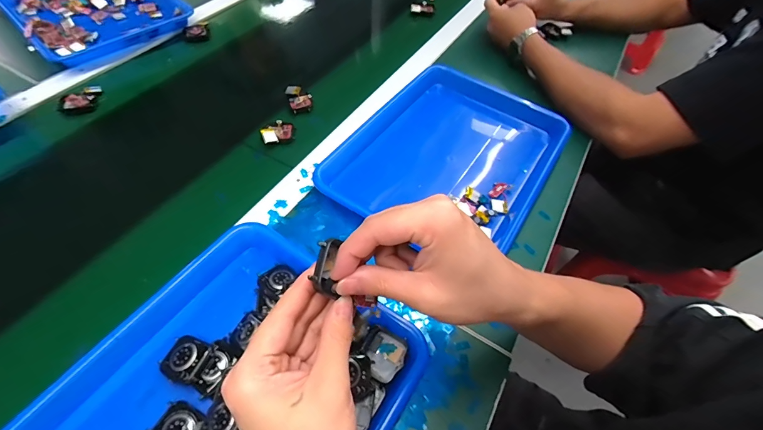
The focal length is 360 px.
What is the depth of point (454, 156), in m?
0.482
